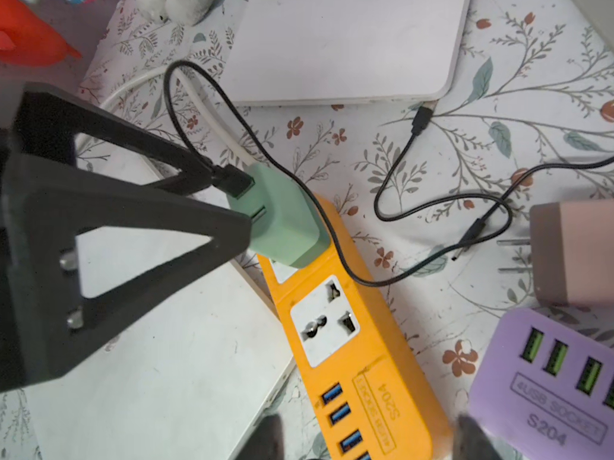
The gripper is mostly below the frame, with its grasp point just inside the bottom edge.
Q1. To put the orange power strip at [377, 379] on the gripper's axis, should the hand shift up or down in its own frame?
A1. To aim directly at the orange power strip at [377, 379], the end effector must shift, in its own frame, down.

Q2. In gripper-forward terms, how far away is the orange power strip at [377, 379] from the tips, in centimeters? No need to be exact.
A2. Along the tool axis, the orange power strip at [377, 379] sits beyond the tool tip by 7cm.

